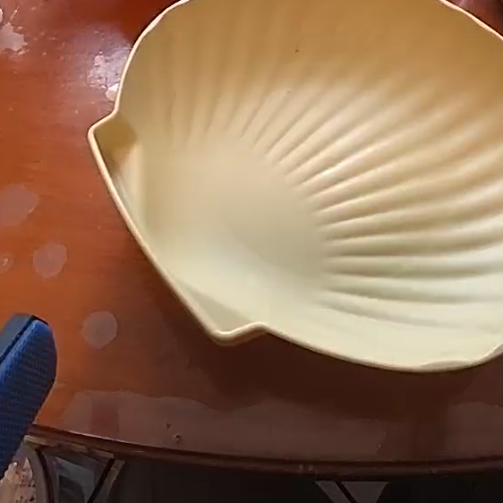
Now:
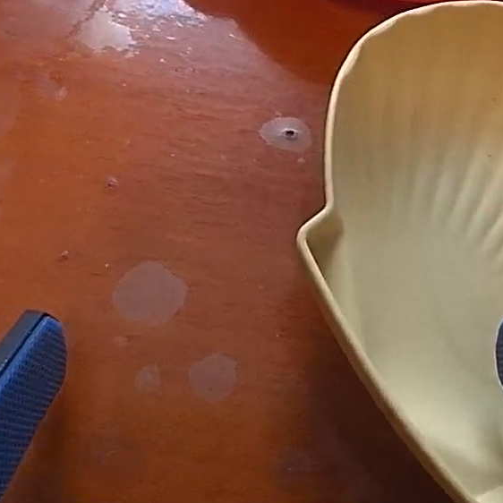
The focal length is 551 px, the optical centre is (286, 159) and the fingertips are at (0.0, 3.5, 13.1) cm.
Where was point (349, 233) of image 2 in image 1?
[143, 143]
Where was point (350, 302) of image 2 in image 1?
[134, 192]
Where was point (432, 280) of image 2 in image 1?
[221, 180]
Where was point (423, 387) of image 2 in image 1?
[199, 257]
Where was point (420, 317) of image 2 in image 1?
[208, 209]
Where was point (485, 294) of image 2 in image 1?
[270, 191]
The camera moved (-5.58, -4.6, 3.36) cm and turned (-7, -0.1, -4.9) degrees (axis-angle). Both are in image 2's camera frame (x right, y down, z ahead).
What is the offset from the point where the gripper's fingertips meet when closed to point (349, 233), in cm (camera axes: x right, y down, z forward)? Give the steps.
Same point in image 1: (143, 143)
Lens distortion: small
Without the rotation = (143, 143) rotated by (7, 0.1, 4.9) degrees = (147, 63)
Shift in x = 147 - 349 = -202 px
Pixels from centre = 147 - 286 = -139 px
Depth = (focal length * move right - pixels from centre * move ahead) / shift = (551 * (-5.58) - (-139) * 3.36) / (-202) = (-3074.58 - (-467.04)) / (-202) = -2607.54 / (-202) = 12.9 cm
Right of the camera = (x - centre x) * depth / focal length = (349 - 286) * 12.9 / 551 = 1.5 cm
Down from the camera = (y - centre y) * depth / focal length = (233 - 159) * 12.9 / 551 = 1.7 cm
Offset = (right, down, depth) - fingertips = (1.5, 1.7, 12.9) - (0.0, 3.5, 13.1) = (1.5, -1.8, -0.2) cm
If I closed now, would that point be between the fingertips? maybe
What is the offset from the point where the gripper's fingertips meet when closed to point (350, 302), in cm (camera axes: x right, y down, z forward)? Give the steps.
Same point in image 1: (134, 192)
Lens distortion: small
Without the rotation = (134, 192) rotated by (7, 0.1, 4.9) degrees = (135, 112)
Shift in x = 135 - 350 = -215 px
Pixels from centre = 135 - 286 = -151 px
Depth = (focal length * move right - pixels from centre * move ahead) / shift = (551 * (-5.58) - (-151) * 3.36) / (-215) = (-3074.58 - (-507.36)) / (-215) = -2567.22 / (-215) = 11.9 cm
Right of the camera = (x - centre x) * depth / focal length = (350 - 286) * 11.9 / 551 = 1.4 cm
Down from the camera = (y - centre y) * depth / focal length = (302 - 159) * 11.9 / 551 = 3.1 cm
Offset = (right, down, depth) - fingertips = (1.4, 3.1, 11.9) - (0.0, 3.5, 13.1) = (1.4, -0.4, -1.2) cm
If I closed now, would that point be between the fingertips? yes
